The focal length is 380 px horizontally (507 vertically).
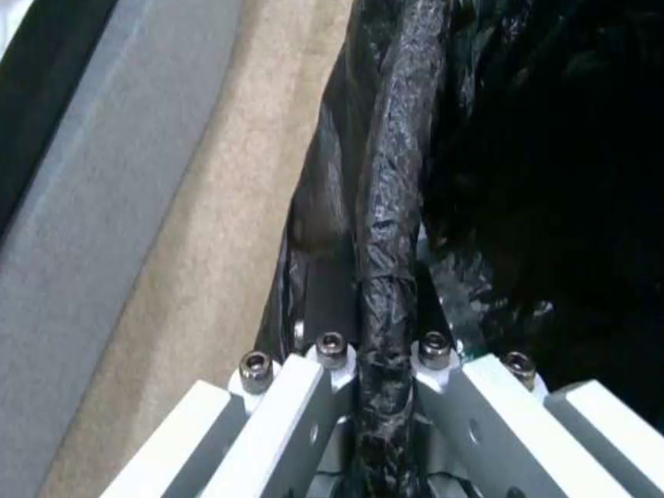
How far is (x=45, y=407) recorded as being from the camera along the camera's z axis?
0.411 m

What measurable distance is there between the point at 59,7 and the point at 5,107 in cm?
8.8

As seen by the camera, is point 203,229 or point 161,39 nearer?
point 161,39

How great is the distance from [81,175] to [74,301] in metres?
0.108

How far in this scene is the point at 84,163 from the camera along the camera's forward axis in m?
0.385

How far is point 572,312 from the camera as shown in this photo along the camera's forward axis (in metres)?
0.218

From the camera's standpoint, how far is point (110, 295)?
46.8cm

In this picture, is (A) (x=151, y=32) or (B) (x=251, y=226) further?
(B) (x=251, y=226)

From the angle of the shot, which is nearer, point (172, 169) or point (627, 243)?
point (627, 243)

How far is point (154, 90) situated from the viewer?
0.461 metres

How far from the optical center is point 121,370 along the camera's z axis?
475 mm

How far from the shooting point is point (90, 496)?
0.430 metres

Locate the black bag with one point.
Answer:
(389, 221)

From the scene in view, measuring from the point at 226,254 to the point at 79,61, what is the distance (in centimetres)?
23.1

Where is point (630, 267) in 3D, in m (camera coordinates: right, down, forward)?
(0.162, 0.008, 0.205)

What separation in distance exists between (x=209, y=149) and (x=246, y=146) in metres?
0.059

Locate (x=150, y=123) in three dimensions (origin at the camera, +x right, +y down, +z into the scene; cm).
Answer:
(-22.7, -11.8, 46.9)

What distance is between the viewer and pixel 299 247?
0.135 meters
